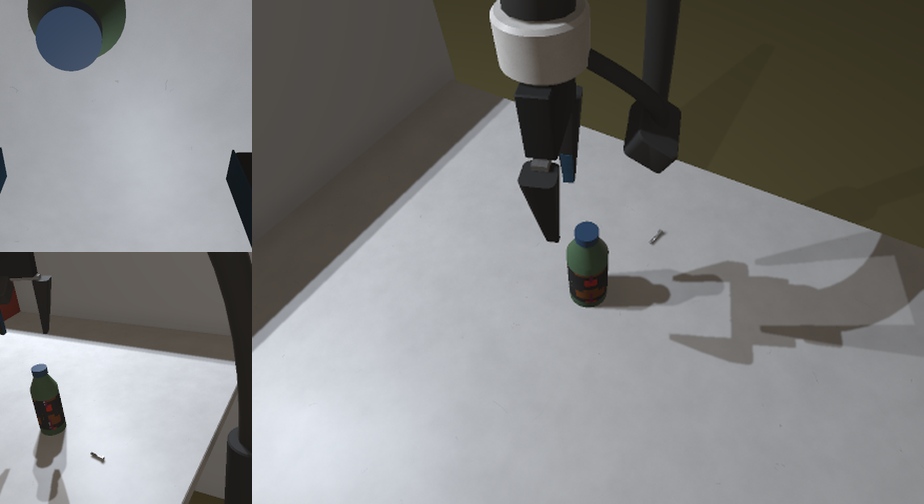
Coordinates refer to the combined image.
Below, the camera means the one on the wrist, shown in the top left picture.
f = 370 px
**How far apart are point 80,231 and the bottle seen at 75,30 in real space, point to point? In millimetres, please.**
319

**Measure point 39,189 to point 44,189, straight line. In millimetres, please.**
6

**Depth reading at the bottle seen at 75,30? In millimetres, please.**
164

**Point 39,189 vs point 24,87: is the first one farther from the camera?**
Yep.

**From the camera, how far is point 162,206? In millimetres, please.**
416

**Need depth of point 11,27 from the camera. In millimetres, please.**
305

